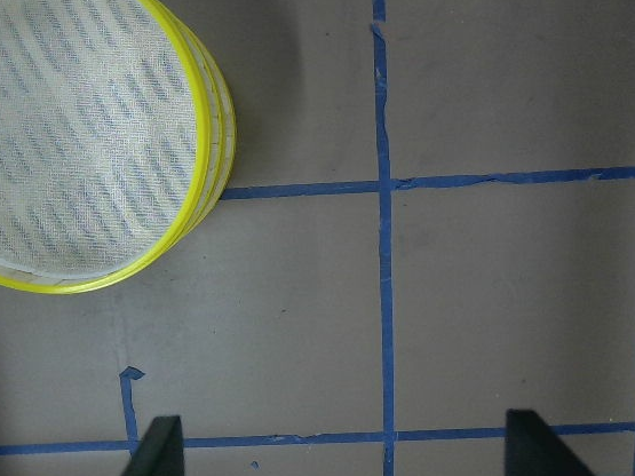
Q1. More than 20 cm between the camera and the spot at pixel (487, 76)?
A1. yes

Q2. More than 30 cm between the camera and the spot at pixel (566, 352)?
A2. yes

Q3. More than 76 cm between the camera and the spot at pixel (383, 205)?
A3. no

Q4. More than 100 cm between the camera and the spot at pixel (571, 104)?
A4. no

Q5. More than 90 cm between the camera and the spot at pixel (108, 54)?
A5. no

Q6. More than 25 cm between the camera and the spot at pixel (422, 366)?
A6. yes

